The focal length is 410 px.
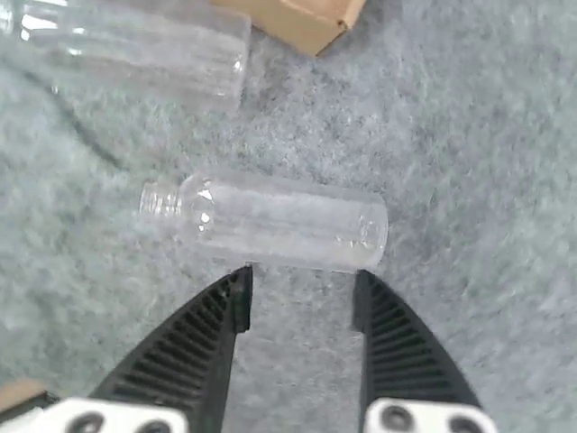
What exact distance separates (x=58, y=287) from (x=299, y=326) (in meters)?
0.123

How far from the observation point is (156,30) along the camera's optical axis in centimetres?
19.6

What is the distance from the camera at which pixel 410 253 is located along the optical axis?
0.776 feet

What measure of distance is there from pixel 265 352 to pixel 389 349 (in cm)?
13.7

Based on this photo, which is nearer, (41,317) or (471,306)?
(41,317)

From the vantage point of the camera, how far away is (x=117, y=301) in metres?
0.202

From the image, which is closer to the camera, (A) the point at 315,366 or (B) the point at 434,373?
(B) the point at 434,373

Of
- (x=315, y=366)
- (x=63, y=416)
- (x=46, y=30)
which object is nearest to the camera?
(x=63, y=416)

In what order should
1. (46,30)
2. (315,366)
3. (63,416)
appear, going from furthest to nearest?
(315,366) → (46,30) → (63,416)

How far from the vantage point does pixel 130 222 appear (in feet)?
0.658

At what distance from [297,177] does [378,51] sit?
8.2 cm

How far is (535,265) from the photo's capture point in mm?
258

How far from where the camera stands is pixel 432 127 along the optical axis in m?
0.233

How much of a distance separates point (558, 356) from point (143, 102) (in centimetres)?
29.8

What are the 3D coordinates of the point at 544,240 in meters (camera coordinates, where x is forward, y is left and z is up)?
(0.258, -0.157, -0.015)

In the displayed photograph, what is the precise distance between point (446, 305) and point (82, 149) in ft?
0.709

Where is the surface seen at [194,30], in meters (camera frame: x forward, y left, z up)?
(0.200, 0.050, 0.092)

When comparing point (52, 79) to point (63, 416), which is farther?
point (52, 79)

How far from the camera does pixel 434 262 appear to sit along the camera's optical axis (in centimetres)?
24.1

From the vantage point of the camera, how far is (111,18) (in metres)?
0.191

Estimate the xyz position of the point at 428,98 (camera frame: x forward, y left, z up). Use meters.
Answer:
(0.231, -0.075, 0.067)

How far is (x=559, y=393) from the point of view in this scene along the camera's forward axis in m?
0.274

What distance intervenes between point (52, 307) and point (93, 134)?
85 mm
